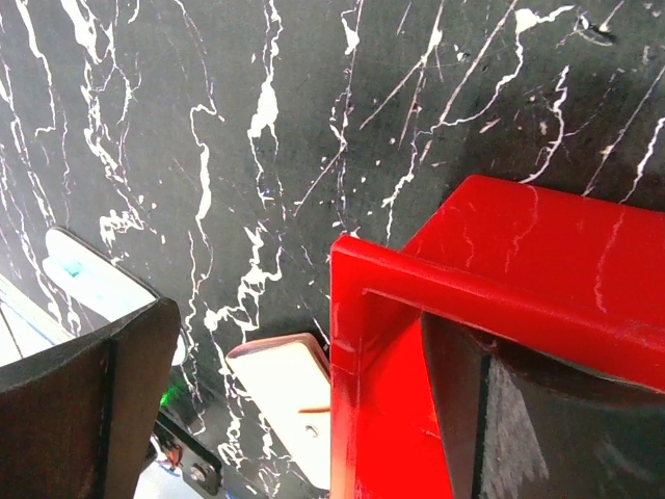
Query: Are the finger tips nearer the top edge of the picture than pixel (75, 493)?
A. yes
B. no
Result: A
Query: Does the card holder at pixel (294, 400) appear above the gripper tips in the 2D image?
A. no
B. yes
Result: A
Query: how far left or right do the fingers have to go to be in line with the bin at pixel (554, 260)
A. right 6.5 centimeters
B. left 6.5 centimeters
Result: A
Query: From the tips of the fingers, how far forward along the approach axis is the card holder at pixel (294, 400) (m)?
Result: 0.019 meters
